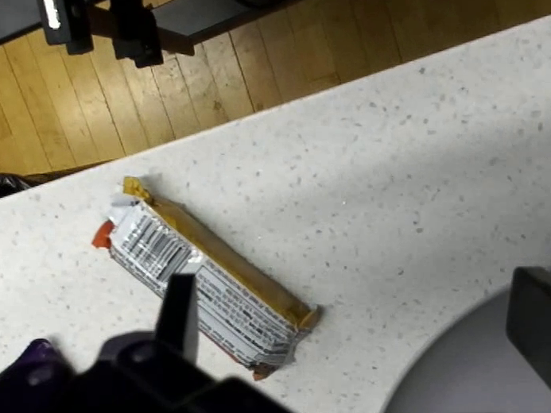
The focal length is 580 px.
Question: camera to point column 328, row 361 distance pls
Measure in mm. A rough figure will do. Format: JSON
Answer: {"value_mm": 312}

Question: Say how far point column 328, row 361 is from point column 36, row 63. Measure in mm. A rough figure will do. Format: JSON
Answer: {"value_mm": 1113}

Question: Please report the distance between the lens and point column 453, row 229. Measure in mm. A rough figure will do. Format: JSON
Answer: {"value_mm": 287}

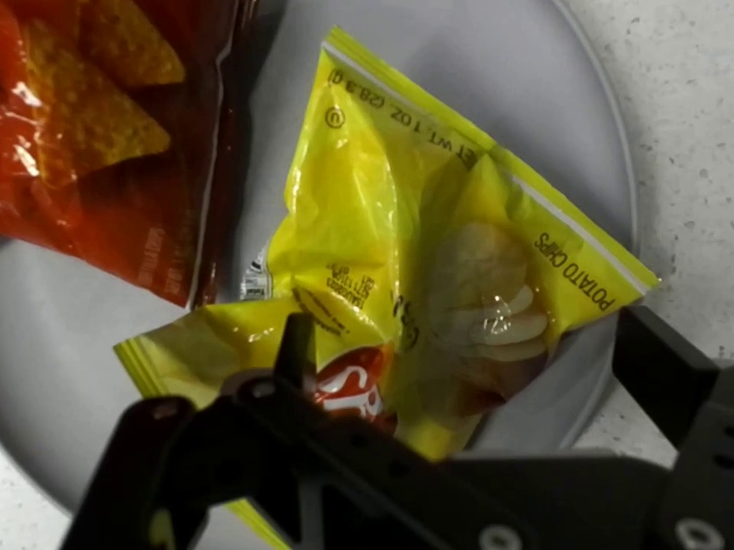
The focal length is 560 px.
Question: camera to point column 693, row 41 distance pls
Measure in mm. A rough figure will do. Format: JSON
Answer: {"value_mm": 203}

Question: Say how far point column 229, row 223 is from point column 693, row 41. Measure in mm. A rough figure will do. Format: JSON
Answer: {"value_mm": 183}

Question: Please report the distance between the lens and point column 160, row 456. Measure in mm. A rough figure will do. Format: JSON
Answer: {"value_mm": 92}

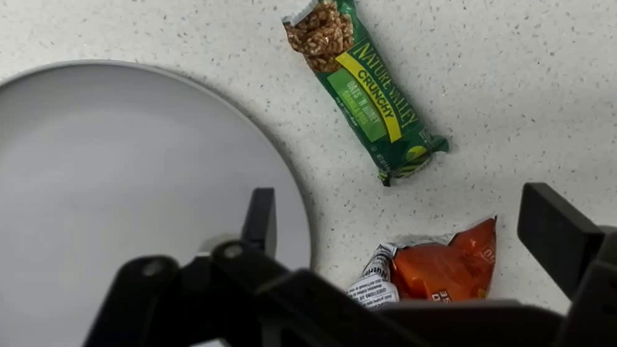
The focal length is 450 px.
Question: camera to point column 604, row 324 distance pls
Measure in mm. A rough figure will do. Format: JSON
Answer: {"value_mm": 79}

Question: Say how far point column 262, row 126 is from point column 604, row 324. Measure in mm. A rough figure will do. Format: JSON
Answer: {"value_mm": 253}

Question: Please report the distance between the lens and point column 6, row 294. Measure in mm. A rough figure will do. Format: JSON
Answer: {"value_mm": 341}

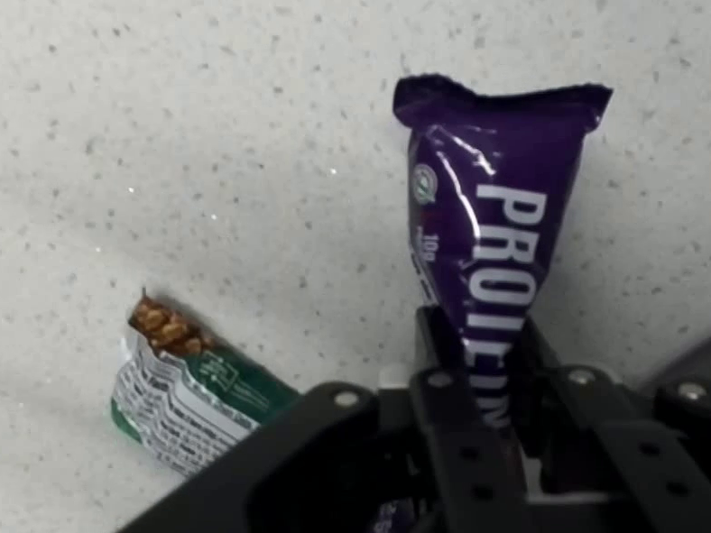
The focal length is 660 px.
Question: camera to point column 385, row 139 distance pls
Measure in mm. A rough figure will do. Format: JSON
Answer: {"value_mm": 201}

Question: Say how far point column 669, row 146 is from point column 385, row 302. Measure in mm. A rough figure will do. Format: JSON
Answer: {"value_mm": 97}

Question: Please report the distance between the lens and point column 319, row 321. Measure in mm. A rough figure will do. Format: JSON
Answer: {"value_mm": 222}

